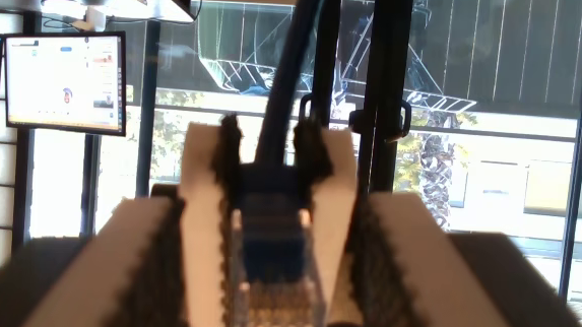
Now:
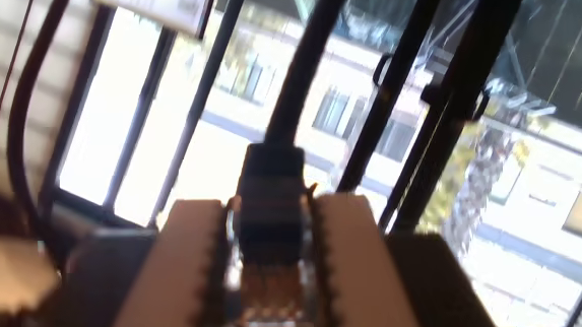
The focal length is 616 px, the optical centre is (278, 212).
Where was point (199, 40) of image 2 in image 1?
[123, 136]
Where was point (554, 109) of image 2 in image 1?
[475, 103]
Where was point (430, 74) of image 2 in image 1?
[351, 106]
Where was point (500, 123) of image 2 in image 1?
[432, 131]
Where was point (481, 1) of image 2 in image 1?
[375, 25]
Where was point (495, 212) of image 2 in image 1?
[458, 216]
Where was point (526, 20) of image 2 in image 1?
[422, 29]
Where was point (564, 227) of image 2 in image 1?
[525, 210]
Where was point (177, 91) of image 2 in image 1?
[117, 191]
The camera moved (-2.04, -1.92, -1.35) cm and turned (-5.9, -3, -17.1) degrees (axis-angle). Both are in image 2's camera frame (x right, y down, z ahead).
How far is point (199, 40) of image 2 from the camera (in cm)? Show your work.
In image 1: (123, 136)
Lens distortion: small
With the camera's turn undone = (123, 136) rotated by (5.9, 3, 17.1) degrees = (192, 34)
Shift in x = 192 - 199 = -7 px, too small to triangulate
Depth by eye ~ 202.5 cm
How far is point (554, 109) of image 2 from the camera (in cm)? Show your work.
In image 1: (475, 103)
Lens distortion: small
With the camera's turn undone = (475, 103) rotated by (5.9, 3, 17.1) degrees = (549, 105)
Shift in x = 549 - 554 = -5 px, too small to triangulate
Depth by eye ~ 288.7 cm
